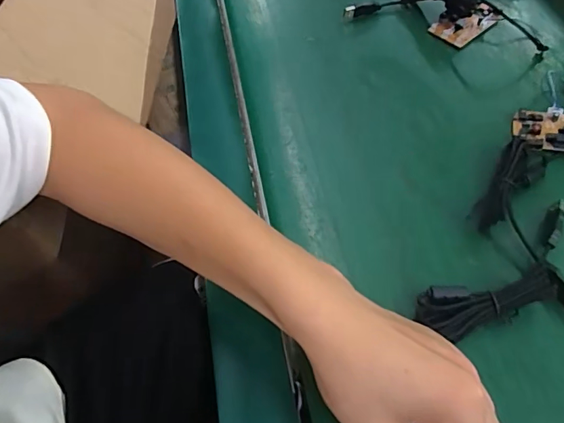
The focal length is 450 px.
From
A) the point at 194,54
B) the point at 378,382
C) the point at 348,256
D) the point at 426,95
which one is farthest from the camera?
the point at 194,54

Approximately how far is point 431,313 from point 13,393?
1.276ft

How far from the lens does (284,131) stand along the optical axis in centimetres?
43.5

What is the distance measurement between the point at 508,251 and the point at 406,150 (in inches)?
4.85

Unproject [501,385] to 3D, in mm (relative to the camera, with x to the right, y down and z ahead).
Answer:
(147, 116, 304)

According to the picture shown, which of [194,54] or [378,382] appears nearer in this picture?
[378,382]

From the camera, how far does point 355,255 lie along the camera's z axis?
0.356 meters

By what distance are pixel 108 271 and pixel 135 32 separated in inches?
12.20

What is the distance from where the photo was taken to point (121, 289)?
0.600m

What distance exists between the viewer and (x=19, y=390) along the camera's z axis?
0.439 meters

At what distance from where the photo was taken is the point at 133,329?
1.963 feet

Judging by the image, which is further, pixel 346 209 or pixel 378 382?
pixel 346 209

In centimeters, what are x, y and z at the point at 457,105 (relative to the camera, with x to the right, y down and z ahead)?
(17.5, -10.6, 44.1)

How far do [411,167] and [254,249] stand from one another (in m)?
0.197

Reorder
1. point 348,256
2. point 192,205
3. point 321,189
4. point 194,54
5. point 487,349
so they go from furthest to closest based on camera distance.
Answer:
point 194,54, point 321,189, point 348,256, point 487,349, point 192,205

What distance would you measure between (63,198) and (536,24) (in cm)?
52.4

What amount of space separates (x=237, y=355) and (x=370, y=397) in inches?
4.70

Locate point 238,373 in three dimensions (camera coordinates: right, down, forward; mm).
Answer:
(-31, 115, 327)

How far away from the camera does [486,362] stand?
0.309 m

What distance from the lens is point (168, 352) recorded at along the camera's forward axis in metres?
0.598

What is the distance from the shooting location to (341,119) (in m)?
0.435

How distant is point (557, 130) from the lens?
1.335 feet

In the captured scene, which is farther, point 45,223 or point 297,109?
point 45,223
